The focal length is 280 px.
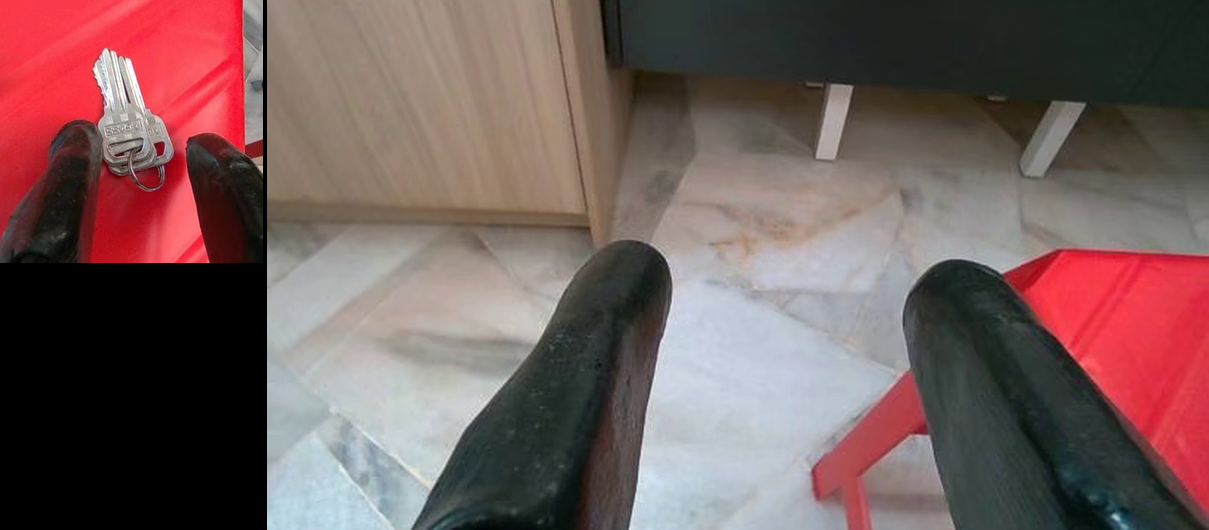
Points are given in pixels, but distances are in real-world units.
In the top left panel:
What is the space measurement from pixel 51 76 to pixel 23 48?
15mm

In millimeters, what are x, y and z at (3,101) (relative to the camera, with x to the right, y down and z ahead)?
(-49, -12, 103)

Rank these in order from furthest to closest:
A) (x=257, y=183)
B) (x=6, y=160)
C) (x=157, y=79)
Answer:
(x=157, y=79)
(x=6, y=160)
(x=257, y=183)

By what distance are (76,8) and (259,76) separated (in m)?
0.680

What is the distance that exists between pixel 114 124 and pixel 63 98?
2.3 cm

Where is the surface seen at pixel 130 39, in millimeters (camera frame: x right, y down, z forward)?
(-1, -41, 122)

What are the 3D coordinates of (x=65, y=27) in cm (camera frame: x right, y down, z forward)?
(-2.9, -4.5, 11.6)

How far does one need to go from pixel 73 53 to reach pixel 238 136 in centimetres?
8.7

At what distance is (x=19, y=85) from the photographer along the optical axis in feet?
0.351

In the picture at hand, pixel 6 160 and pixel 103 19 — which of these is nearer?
pixel 6 160

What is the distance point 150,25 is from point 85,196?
0.092 metres

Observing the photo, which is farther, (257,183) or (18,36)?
(18,36)

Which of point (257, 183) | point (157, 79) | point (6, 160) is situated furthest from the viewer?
point (157, 79)

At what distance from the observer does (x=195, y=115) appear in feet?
0.403

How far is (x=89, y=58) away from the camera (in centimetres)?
11.6

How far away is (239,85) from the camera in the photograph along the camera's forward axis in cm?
13.6

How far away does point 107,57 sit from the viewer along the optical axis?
116 millimetres

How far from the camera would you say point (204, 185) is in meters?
0.083

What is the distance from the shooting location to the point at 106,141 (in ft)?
0.348

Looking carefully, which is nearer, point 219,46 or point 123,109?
point 123,109

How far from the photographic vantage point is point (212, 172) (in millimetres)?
76

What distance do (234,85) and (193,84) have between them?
0.023 metres

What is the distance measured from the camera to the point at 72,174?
6.5cm
